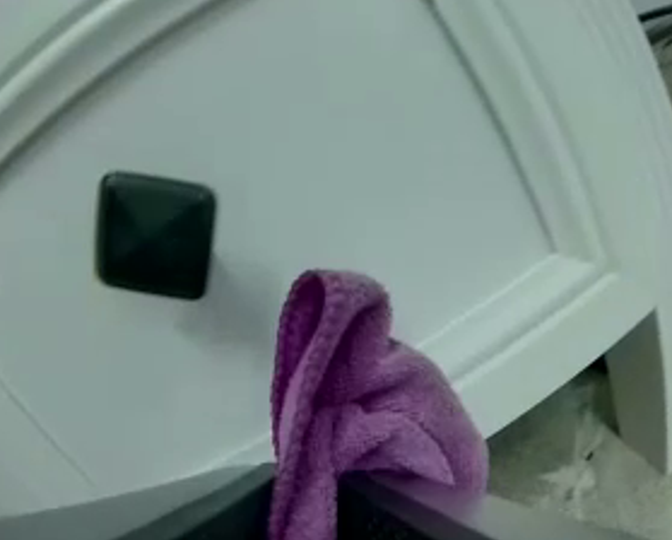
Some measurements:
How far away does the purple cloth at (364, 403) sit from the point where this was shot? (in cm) 10.0 cm
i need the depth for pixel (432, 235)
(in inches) 12.0 in
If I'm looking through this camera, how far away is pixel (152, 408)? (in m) 0.298 m
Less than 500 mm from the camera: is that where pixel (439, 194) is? yes
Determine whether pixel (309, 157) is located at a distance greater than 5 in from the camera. yes
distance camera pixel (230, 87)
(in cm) 26.7 cm
